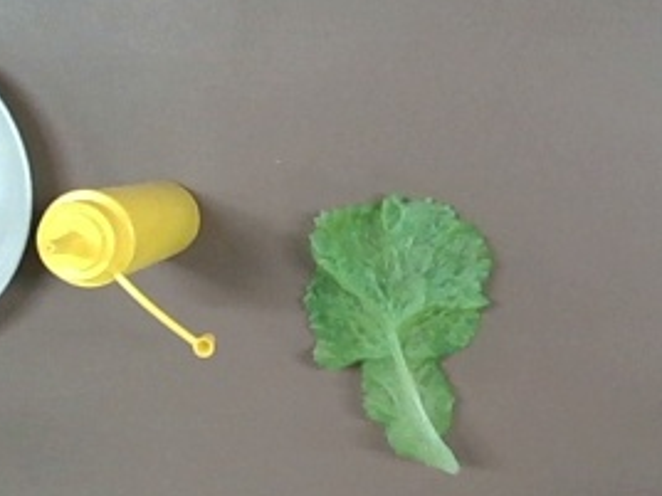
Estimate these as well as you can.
The spot at pixel x=561, y=203 — depth? Answer: 23.0 in
Tell me the distance from the viewpoint to the spot at pixel x=356, y=430. Answer: 24.3 in
What's the depth of the spot at pixel x=174, y=289 in this frame? Answer: 24.4 in
What is the true 3D distance from the spot at pixel x=347, y=410 to the spot at pixel x=174, y=289? Answer: 5.3 in
